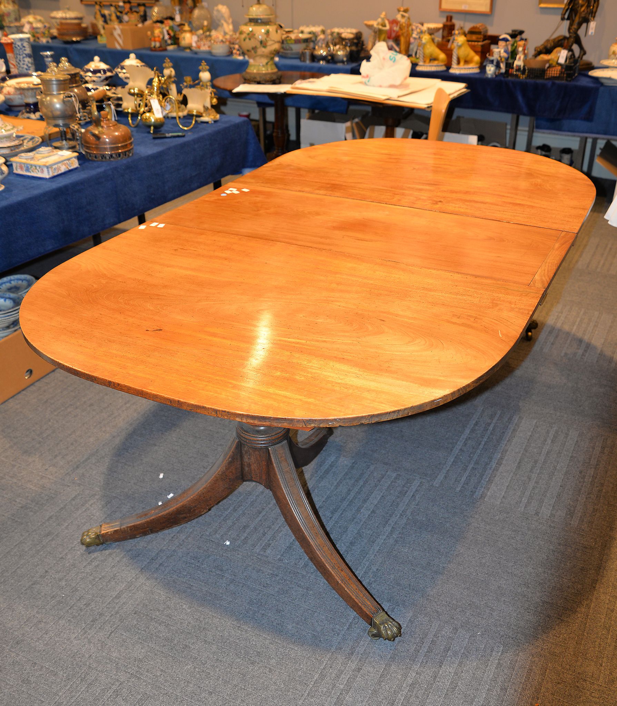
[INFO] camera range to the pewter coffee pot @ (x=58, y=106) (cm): 346
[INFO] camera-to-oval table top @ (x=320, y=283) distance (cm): 241
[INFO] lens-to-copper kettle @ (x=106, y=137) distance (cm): 342
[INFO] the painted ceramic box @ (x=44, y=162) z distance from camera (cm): 328
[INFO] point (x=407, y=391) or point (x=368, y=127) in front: point (x=407, y=391)
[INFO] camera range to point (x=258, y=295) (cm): 236
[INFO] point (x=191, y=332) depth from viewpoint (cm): 225
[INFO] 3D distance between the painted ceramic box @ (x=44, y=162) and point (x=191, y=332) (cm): 134
